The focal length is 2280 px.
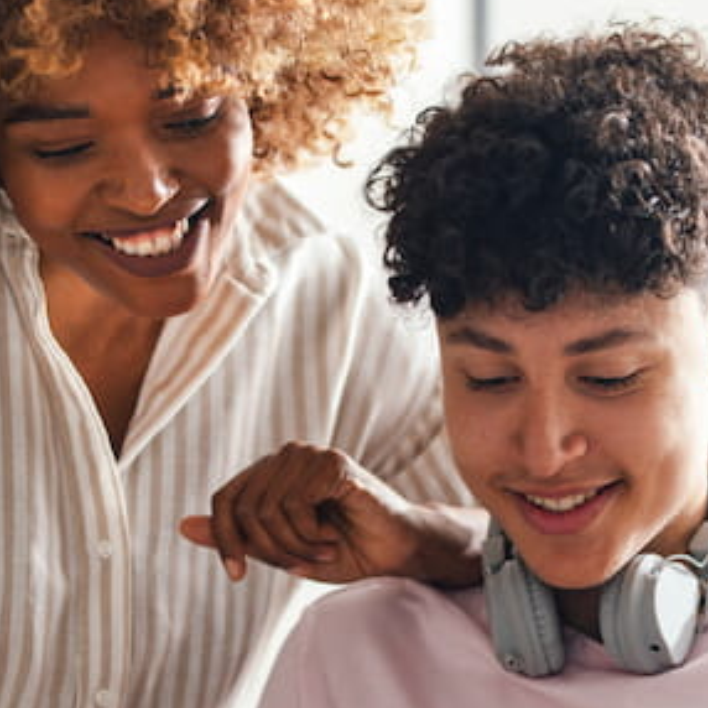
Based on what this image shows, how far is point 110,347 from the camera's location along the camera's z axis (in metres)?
1.88

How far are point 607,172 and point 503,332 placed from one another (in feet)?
0.42

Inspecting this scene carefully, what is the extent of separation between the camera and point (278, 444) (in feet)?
6.30

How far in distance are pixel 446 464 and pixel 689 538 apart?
1.06 feet

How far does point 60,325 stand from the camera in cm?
186

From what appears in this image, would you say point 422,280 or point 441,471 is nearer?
point 422,280

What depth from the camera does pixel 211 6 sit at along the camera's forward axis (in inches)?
66.6

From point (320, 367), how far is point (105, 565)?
0.86 feet

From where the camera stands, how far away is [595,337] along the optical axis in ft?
5.00

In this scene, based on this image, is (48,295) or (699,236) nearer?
(699,236)

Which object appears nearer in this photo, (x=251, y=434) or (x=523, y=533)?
(x=523, y=533)

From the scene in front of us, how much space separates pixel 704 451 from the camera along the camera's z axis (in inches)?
63.0

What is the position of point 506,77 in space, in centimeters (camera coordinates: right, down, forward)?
(11, -19, 161)

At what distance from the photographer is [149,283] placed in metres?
1.67

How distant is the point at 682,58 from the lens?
1.64 meters

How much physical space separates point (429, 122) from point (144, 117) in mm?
204

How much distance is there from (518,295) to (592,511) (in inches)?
6.1

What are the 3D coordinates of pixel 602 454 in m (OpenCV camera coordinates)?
(0.17, 0.07, 1.53)

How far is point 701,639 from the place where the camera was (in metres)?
1.60

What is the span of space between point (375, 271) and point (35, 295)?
0.34 meters

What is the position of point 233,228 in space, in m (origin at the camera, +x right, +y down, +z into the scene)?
(-0.10, -0.10, 1.84)
